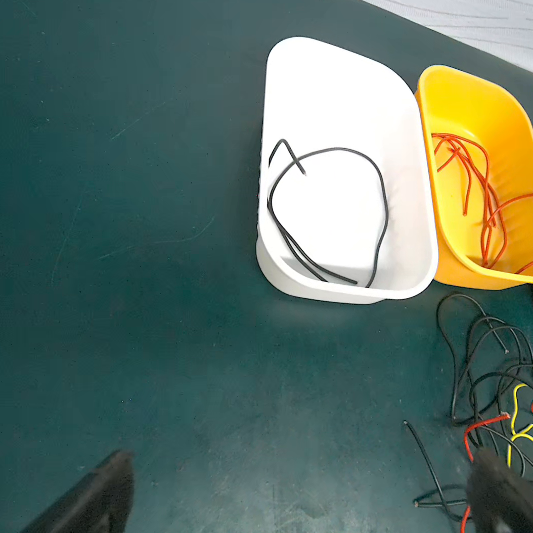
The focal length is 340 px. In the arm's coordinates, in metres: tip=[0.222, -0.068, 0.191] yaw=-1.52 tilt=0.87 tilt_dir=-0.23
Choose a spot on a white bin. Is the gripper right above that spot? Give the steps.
White bin: pixel (336, 99)
Where the gripper would land: (218, 437)
Offset right in the picture ≈ 0.103 m
Offset up in the picture ≈ 0.327 m
Picture right, in the arm's axes = (cos(yaw), sin(yaw)) = (cos(-1.52), sin(-1.52)) = (0.051, -0.999)
Picture up, in the arm's axes = (-sin(yaw), cos(yaw)) = (0.999, 0.051)
Move = offset right × picture right + offset up × picture up = 0.103 × (0.051, -0.999) + 0.327 × (0.999, 0.051) = (0.332, -0.086) m
Goal = tip + move = (0.222, -0.068) + (0.332, -0.086) = (0.554, -0.154) m
Distance to move = √(0.332² + (-0.086)²) = 0.343 m
Lined up (within 0.02 m)? 0.343 ≥ 0.02, so no
